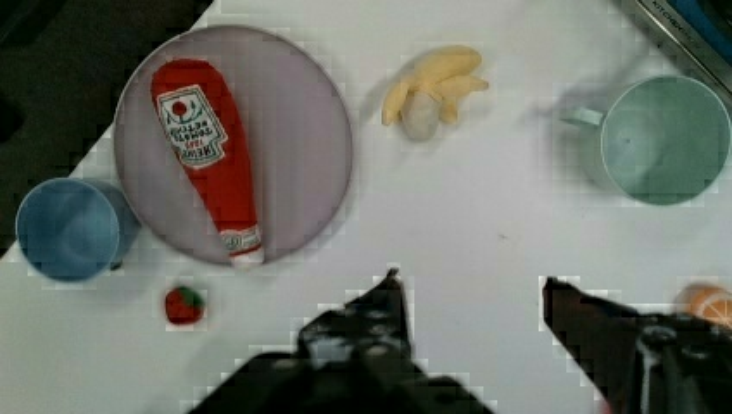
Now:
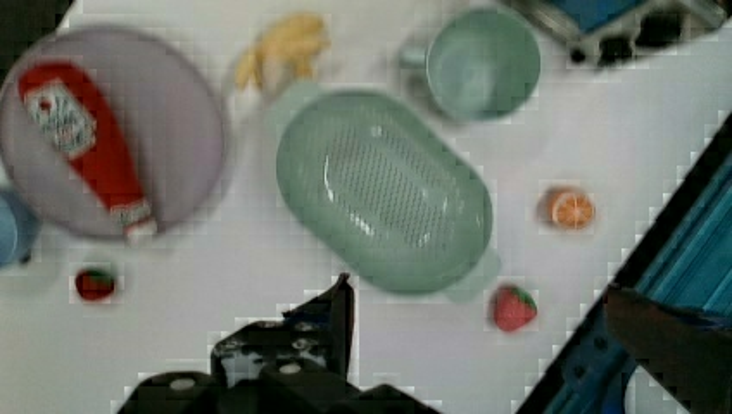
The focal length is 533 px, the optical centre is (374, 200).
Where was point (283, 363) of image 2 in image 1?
on the gripper
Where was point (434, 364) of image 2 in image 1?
[264, 308]
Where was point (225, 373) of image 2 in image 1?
on the gripper
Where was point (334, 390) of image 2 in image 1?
on the gripper
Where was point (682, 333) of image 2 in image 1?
on the gripper
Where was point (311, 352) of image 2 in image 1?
on the gripper
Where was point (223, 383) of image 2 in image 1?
on the gripper
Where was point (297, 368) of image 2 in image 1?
on the gripper
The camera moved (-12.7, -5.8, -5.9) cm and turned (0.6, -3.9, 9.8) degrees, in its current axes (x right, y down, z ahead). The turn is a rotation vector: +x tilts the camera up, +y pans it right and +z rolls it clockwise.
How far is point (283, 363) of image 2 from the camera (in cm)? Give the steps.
Same point in image 1: it moves with the camera, so can't triangulate
Depth ~ 10.5 cm
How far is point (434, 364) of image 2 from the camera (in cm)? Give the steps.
Same point in image 1: (264, 308)
Lens distortion: small
Corrected for the turn = (264, 308) rotated by (-0.6, 3.9, -9.8) degrees = (321, 327)
Disparity in x = 321 - 434 = -113 px
Pixels from centre = 321 - 374 = -53 px
Depth = (focal length * move right - pixels from centre * move ahead) / disparity = (533 * (-12.7) - (-53) * (-5.9)) / (-113) = (-6769.1 - 312.7) / (-113) = -7081.8 / (-113) = 62.7 cm
